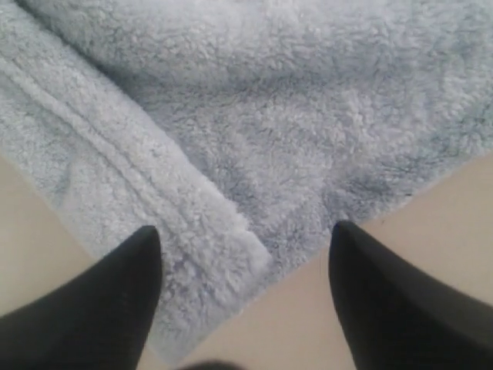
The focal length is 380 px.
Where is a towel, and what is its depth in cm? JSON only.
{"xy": [239, 126], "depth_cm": 14.8}
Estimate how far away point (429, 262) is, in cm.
15.1
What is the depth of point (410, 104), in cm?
13.8
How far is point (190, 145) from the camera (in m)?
0.15
